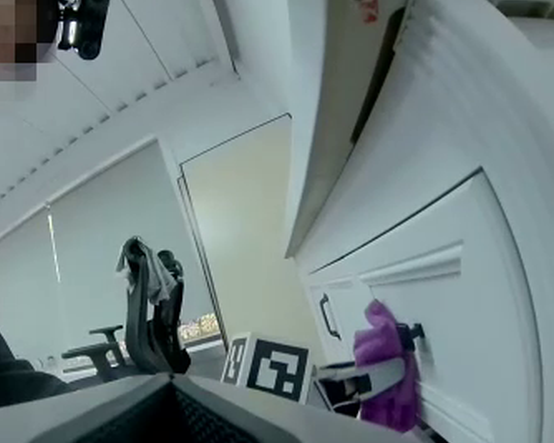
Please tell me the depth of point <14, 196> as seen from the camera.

about 2.1 m

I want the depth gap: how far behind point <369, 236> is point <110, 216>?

about 1.9 m

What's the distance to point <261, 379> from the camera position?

about 0.2 m

